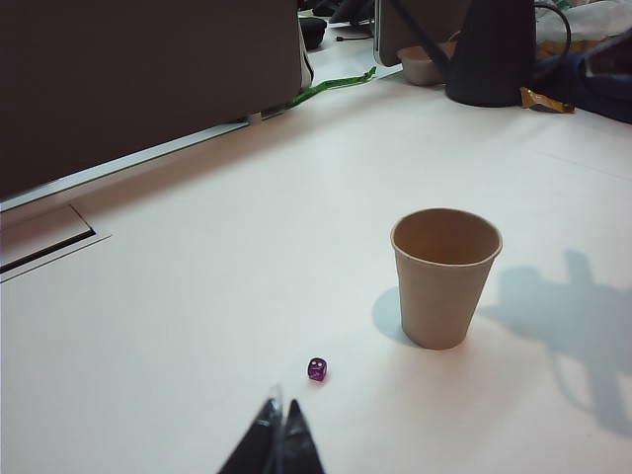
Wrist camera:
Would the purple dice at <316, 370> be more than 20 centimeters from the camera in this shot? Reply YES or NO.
YES
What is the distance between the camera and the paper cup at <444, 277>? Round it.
about 30 centimeters
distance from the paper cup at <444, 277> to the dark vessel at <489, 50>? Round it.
about 58 centimeters
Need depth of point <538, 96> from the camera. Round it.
about 74 centimeters
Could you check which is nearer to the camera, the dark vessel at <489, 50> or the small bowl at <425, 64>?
the dark vessel
